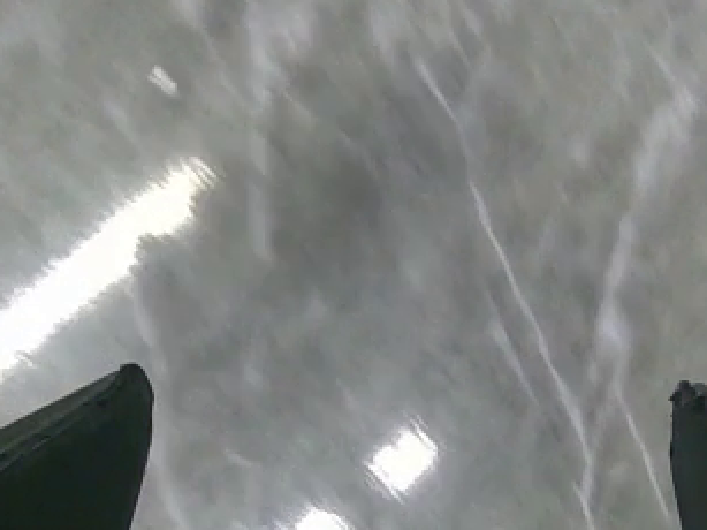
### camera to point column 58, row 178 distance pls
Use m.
0.304 meters

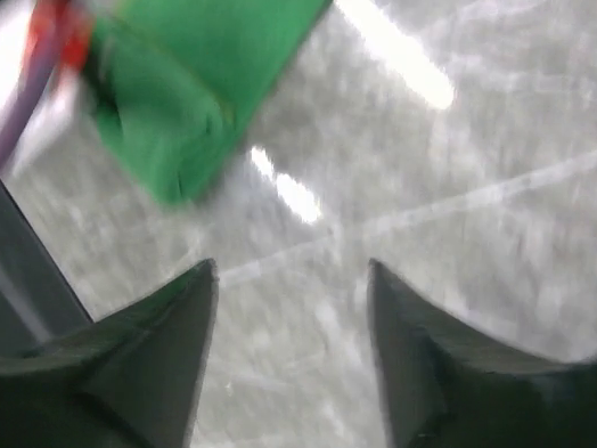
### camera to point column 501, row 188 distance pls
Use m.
0.264 meters

